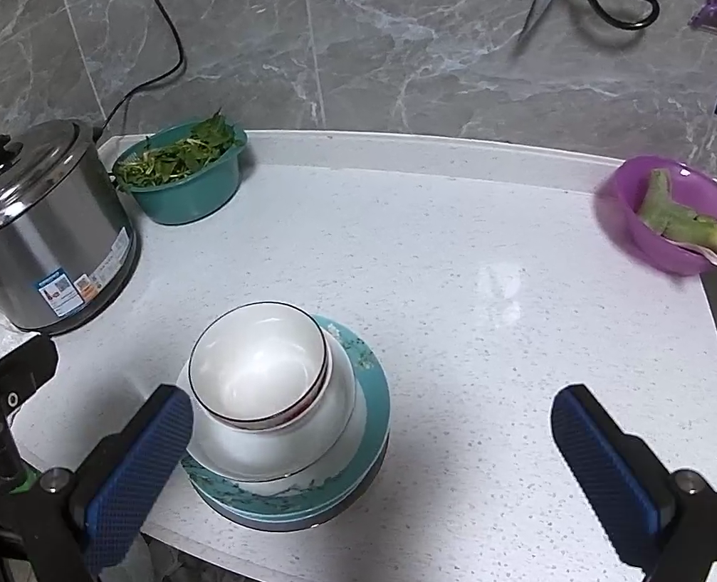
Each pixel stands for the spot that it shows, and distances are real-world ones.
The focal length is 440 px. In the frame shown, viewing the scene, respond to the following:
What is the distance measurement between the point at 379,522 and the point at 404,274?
0.299m

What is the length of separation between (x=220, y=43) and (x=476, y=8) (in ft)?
1.269

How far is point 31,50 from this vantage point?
1.652 feet

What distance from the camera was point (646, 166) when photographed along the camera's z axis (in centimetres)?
52.8

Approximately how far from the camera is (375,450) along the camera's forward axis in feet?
1.152

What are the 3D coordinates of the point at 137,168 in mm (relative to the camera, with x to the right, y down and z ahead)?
(-362, -195, 624)

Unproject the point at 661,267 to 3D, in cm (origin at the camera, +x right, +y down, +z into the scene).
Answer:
(42.2, -2.6, 50.1)

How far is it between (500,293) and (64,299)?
547 mm

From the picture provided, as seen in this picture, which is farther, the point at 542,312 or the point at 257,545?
the point at 542,312

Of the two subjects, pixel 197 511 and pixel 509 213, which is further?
pixel 509 213

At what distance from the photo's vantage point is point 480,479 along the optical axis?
365mm

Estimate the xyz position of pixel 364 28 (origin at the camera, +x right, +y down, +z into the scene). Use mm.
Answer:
(6, -359, 518)

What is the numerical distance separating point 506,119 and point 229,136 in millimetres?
425

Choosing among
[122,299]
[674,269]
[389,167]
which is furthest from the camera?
[389,167]

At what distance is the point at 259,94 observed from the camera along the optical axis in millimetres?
634

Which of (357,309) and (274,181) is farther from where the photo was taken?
(274,181)

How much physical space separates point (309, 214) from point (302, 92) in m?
0.194

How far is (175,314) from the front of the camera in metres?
0.523

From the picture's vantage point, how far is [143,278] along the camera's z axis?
1.870ft

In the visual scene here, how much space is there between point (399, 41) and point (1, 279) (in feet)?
2.011

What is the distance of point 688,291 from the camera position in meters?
0.472

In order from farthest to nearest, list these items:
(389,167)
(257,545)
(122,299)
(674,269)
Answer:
(389,167)
(122,299)
(674,269)
(257,545)

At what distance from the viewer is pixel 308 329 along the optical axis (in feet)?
1.223
